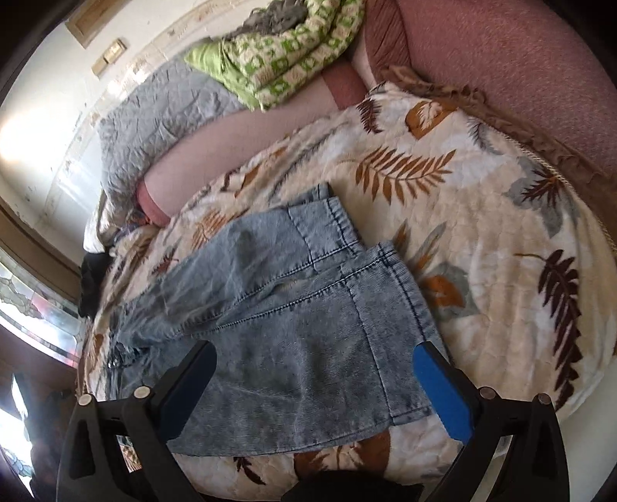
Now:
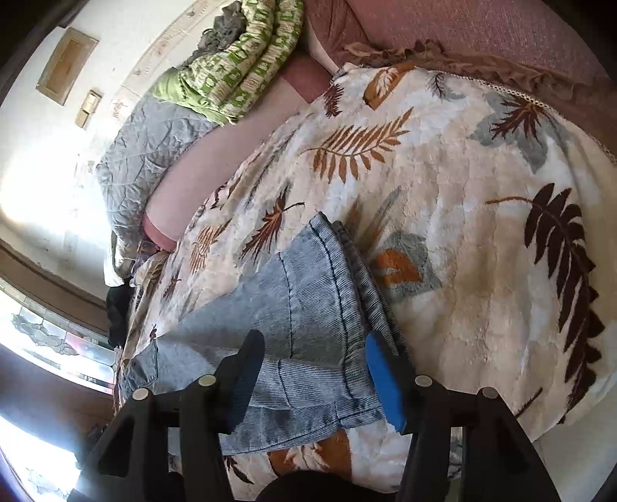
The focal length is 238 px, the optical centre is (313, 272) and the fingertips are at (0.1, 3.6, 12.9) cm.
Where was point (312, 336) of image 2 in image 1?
[367, 342]
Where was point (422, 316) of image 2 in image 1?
[463, 334]
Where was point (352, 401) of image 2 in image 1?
[405, 400]
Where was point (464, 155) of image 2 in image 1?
[498, 209]
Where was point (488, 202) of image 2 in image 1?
[515, 254]
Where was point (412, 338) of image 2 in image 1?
[454, 350]
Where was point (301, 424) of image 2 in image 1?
[345, 424]
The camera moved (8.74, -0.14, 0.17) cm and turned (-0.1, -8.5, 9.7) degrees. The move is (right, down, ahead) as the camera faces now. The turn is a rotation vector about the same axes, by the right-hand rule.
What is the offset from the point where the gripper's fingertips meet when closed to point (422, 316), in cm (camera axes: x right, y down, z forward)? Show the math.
Same point in image 1: (463, 334)
Lens distortion: too large to triangulate
Depth by eye ≈ 14.7 cm
Right of the camera ≈ 7.4 cm
Down from the camera ≈ 3.0 cm
From the fingertips = (right, down, depth) − fingertips = (7.4, 3.0, 14.7) − (0.1, 3.6, 12.9) = (7.3, -0.6, 1.8) cm
Between the fingers? no
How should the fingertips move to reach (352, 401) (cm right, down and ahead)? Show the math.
Same point in image 1: (405, 400)
Lens distortion: too large to triangulate
Depth by eye ≈ 14.7 cm
Right of the camera ≈ 2.7 cm
Down from the camera ≈ 9.0 cm
From the fingertips = (right, down, depth) − fingertips = (2.7, 9.0, 14.7) − (0.1, 3.6, 12.9) = (2.6, 5.4, 1.8) cm
Between the fingers? no
